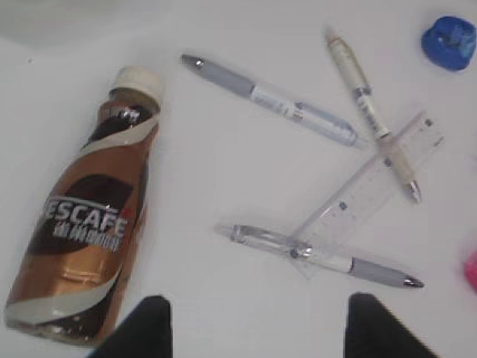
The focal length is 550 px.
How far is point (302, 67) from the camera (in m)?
0.418
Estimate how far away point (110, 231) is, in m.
0.297
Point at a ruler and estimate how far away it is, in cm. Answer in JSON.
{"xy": [371, 190], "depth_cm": 39.0}
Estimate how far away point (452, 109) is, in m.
0.440
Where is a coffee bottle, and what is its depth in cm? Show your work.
Location: (87, 236)
Edges: (51, 339), (145, 70)
Apparent span = √((145 − 51)² + (339 − 70)²) = 285 px
Real span ≈ 16.6 cm
Distance from the camera = focal length × real span / apparent span = 550 × 16.6 / 285 = 32.0 cm
